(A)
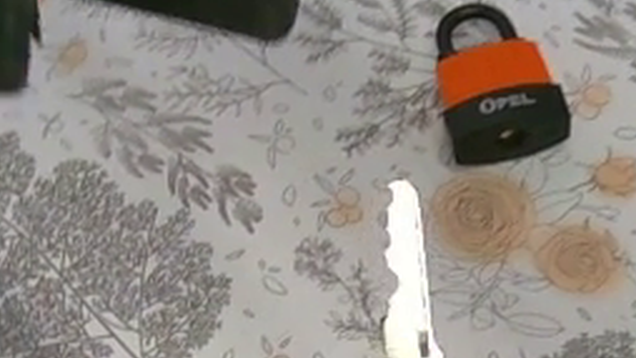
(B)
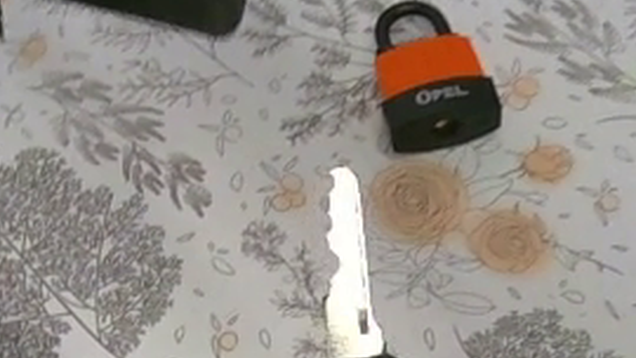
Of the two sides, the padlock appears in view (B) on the right.
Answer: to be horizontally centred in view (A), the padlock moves left.
